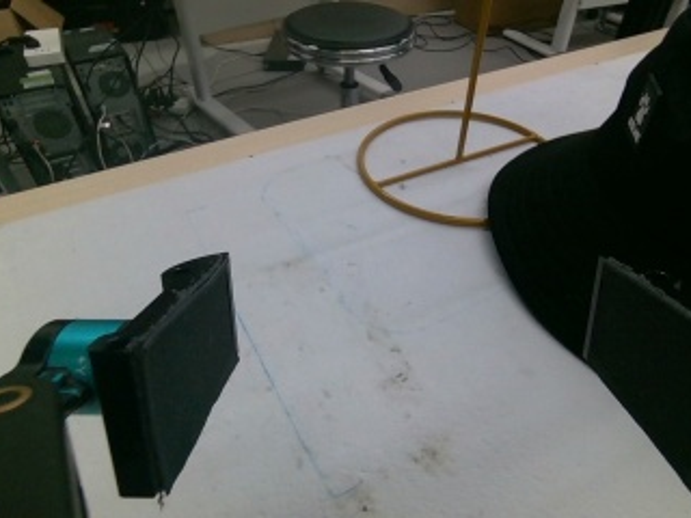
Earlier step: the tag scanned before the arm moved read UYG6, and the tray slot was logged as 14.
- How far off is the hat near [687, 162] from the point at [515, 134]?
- 7.9 in.
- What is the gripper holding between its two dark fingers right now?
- Nothing between them
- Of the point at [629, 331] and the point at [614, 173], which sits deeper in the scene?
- The point at [614, 173].
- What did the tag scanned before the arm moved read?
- The scanned tag read UYG6.
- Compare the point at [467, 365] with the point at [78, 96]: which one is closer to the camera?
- The point at [467, 365].
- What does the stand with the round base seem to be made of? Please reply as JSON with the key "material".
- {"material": "metal"}
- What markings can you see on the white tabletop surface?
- It has faint blue drawn lines and some brownish smudges.
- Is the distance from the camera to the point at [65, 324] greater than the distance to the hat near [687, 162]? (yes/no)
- No.
